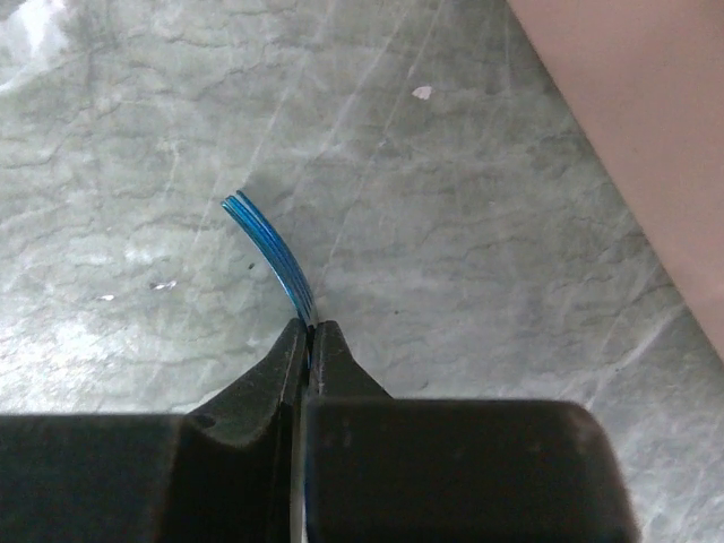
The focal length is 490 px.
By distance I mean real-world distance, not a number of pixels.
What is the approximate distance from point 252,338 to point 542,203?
4.12 inches

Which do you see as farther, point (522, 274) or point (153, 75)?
point (522, 274)

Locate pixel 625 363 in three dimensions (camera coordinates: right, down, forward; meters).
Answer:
(0.101, 0.036, 0.195)

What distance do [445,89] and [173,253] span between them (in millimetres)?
93

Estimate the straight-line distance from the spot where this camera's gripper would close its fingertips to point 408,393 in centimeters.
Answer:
4.4

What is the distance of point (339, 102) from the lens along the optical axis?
14.0 centimetres

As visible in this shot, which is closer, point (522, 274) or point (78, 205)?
point (78, 205)

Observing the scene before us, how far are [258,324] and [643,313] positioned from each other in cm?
14.4

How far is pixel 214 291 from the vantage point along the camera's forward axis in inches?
5.62

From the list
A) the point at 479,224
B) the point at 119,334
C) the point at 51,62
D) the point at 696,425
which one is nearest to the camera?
the point at 51,62

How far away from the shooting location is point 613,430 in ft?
0.663

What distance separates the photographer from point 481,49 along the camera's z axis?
0.484 ft

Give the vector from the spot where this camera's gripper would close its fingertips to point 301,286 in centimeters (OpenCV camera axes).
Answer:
(-0.4, -1.3, 0.0)

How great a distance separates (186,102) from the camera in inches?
5.05

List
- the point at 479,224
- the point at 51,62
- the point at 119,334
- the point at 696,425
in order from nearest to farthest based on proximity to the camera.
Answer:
the point at 51,62 → the point at 119,334 → the point at 479,224 → the point at 696,425

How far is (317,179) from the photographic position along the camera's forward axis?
0.143 meters

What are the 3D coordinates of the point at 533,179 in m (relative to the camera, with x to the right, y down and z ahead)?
(0.056, -0.030, 0.163)

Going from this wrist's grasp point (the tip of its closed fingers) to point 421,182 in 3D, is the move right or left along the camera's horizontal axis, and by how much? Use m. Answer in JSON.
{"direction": "right", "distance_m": 0.032}

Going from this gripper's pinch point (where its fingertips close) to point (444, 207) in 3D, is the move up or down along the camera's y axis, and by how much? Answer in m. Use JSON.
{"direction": "up", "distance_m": 0.038}

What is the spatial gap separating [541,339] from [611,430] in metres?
0.057

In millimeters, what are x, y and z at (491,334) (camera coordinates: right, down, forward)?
(45, 22, 174)

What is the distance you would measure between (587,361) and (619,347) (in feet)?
0.047

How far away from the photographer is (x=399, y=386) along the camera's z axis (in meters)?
0.169

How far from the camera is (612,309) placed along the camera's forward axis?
186 millimetres

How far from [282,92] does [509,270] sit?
9.4cm

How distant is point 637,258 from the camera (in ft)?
0.602

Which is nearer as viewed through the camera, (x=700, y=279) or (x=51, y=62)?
(x=51, y=62)
